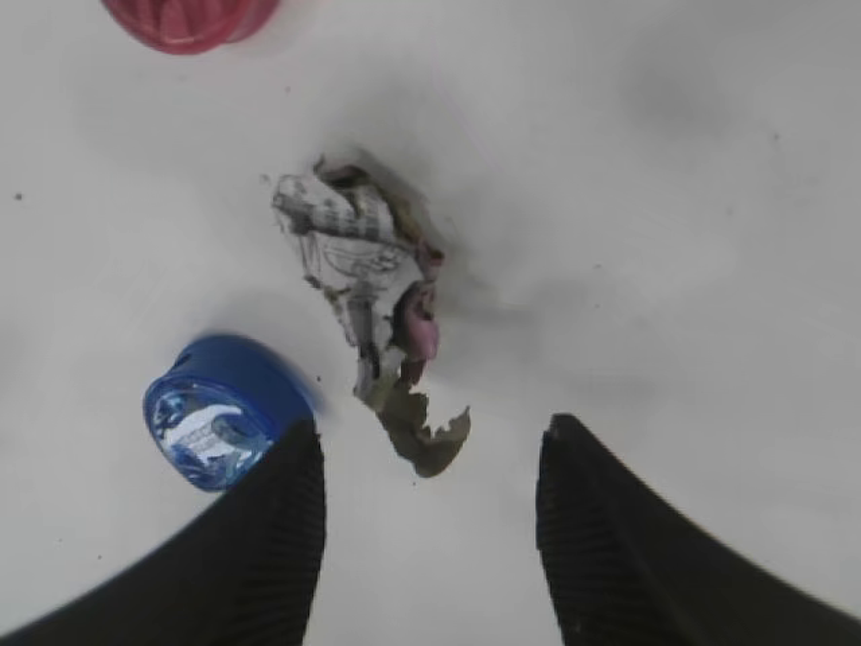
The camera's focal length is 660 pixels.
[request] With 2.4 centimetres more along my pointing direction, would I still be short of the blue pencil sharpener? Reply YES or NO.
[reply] YES
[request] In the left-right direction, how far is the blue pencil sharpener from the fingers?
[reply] About 5.0 centimetres left.
